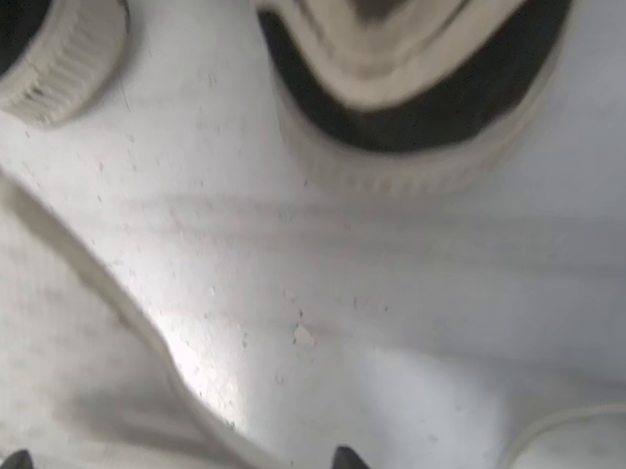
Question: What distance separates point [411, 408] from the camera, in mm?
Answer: 164 mm

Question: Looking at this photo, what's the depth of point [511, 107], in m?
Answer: 0.122 m

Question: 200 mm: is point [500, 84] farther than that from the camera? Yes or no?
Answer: no

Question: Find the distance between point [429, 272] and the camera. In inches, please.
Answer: 6.4 in

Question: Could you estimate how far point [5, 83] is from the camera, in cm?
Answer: 13.9 cm

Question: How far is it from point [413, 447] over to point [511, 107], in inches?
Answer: 4.1 in

